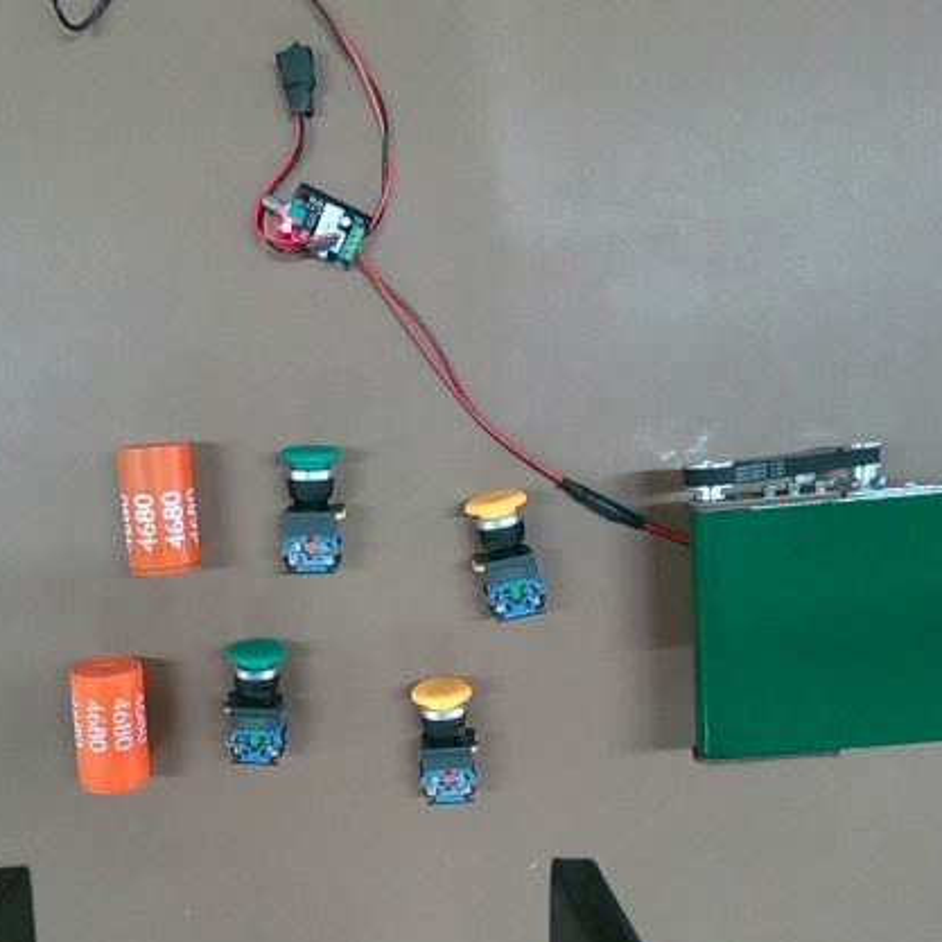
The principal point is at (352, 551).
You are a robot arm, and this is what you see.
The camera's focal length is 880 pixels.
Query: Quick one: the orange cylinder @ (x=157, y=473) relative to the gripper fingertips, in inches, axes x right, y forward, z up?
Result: [-4.3, 14.6, 4.3]
